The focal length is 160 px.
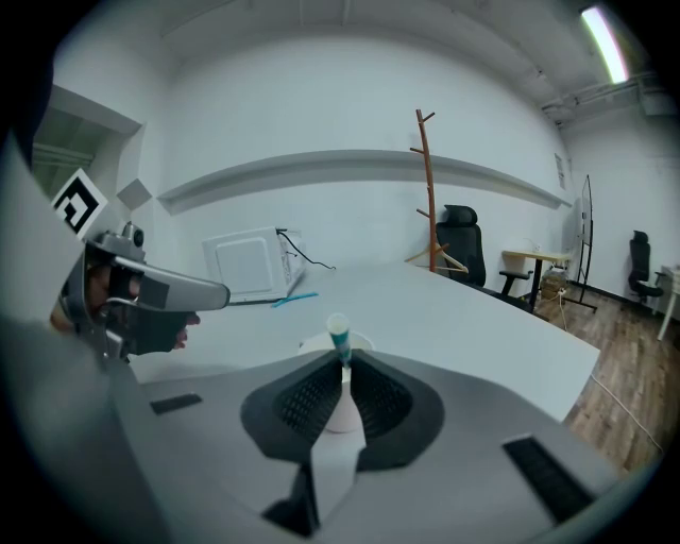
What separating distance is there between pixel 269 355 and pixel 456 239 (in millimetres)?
1422

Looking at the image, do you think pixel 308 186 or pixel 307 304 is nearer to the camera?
pixel 307 304

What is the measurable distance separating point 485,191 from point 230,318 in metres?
2.064

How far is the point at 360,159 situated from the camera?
98.7cm

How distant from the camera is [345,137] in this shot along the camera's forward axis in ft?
2.733

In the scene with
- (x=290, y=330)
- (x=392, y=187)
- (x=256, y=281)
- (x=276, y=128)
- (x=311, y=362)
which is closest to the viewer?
(x=311, y=362)

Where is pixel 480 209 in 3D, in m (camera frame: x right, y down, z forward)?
(1.289, -0.570, 1.182)

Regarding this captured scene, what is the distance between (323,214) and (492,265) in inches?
69.47

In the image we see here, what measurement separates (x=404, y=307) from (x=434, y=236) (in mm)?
643

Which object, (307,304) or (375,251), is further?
(375,251)

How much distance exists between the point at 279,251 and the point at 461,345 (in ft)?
1.783

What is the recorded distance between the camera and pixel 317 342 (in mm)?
177

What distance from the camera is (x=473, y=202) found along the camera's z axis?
3.800 ft

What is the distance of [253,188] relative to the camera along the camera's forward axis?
963 millimetres

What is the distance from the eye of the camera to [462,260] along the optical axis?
44.46 inches

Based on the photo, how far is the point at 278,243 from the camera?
19.61 inches

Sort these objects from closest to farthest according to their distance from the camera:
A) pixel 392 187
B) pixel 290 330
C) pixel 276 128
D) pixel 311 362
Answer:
pixel 311 362, pixel 290 330, pixel 276 128, pixel 392 187

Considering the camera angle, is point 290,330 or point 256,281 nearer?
point 290,330

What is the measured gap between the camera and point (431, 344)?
0.275 metres

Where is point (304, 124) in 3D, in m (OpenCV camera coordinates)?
(-0.244, -0.916, 0.789)

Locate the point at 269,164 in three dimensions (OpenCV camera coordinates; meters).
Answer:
(-0.482, -0.694, 0.881)

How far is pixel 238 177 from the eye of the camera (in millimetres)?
932

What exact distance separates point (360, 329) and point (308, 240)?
0.853 meters
